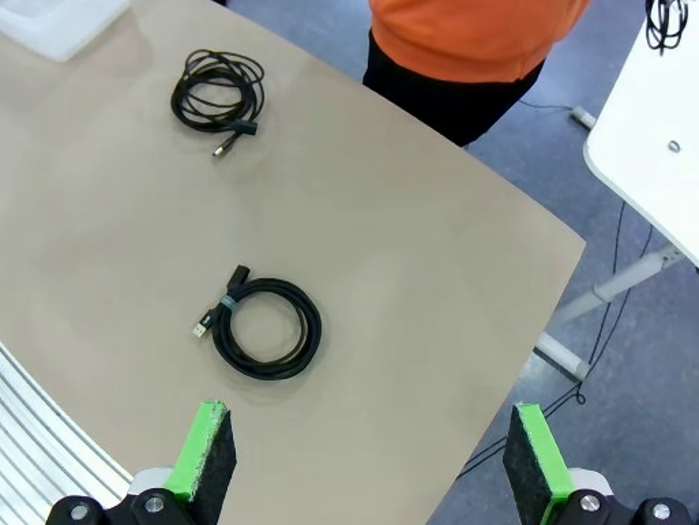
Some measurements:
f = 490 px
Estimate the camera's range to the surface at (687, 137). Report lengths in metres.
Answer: 0.785 metres
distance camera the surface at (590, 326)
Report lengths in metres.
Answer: 1.578 metres
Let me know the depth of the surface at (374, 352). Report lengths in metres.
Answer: 0.568 metres
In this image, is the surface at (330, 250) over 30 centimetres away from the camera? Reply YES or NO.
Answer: YES
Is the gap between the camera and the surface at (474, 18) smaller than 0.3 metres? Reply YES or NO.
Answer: NO
